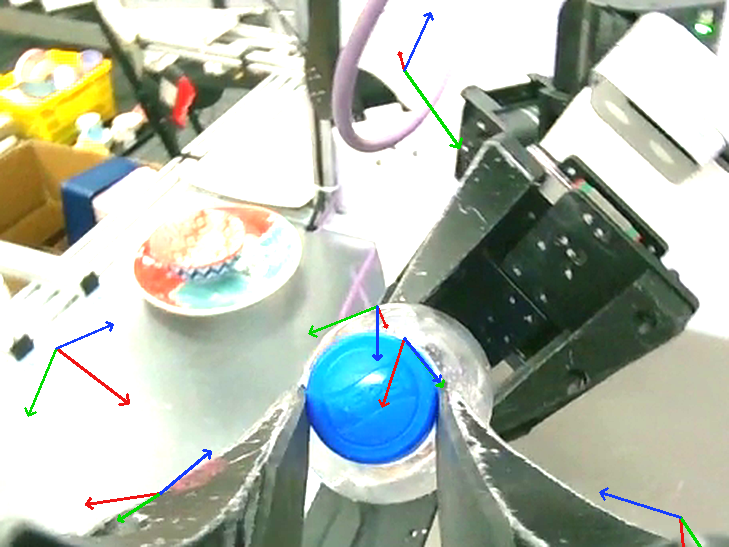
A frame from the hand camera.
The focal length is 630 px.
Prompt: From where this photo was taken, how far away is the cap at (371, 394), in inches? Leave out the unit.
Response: 5.3

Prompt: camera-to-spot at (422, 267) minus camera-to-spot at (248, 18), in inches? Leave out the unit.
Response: -47.8

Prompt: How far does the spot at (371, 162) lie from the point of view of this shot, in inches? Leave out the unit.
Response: 21.6

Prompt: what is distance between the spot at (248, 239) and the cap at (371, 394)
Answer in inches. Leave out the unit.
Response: 29.5

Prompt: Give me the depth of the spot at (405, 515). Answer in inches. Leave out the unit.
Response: 22.7

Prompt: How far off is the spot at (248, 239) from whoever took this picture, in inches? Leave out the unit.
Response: 34.0

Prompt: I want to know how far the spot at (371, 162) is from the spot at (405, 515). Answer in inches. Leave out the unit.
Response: 12.9

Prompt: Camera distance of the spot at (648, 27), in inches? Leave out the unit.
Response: 7.1

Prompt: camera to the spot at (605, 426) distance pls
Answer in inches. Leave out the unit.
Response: 25.5

